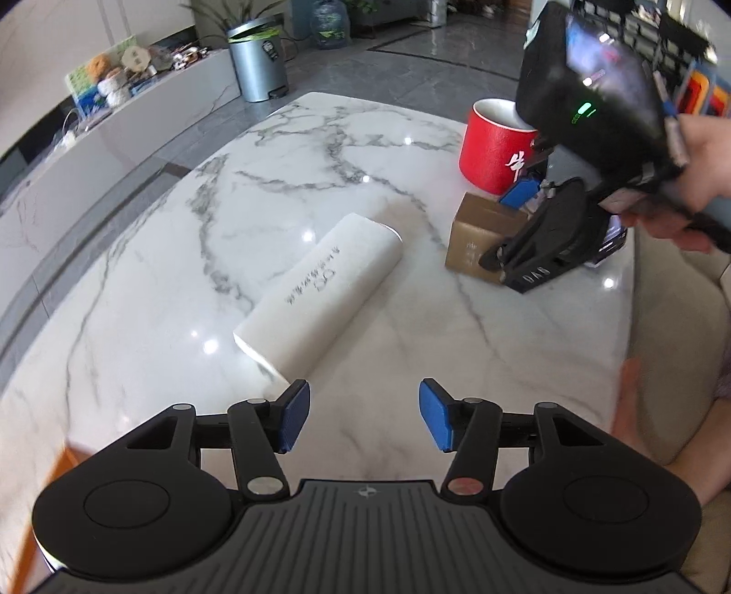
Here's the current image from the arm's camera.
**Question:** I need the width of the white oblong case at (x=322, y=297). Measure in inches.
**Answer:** 2.4in

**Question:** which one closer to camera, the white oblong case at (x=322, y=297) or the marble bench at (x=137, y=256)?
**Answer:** The white oblong case

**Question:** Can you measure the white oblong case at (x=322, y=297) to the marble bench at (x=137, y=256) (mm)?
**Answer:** 256mm

